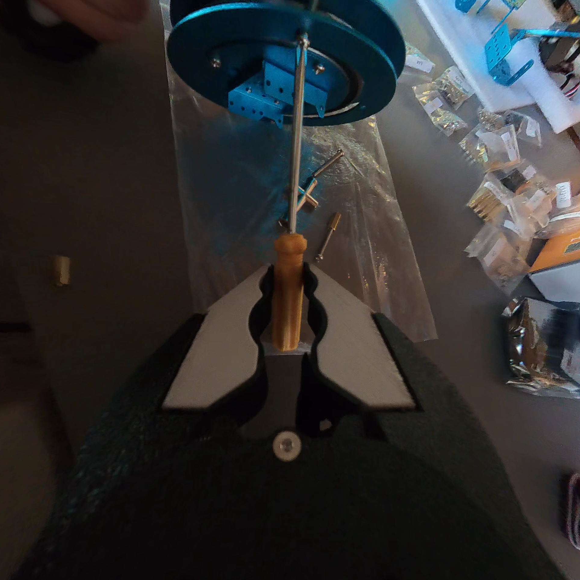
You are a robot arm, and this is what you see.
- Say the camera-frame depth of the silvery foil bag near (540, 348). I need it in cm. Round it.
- 19cm.
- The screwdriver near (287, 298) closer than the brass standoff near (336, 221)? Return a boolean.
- True
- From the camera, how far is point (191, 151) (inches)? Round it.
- 7in.
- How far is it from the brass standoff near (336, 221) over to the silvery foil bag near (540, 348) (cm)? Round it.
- 19cm.
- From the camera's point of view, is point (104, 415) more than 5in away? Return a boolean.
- False
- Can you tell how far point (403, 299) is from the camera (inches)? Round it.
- 7in.
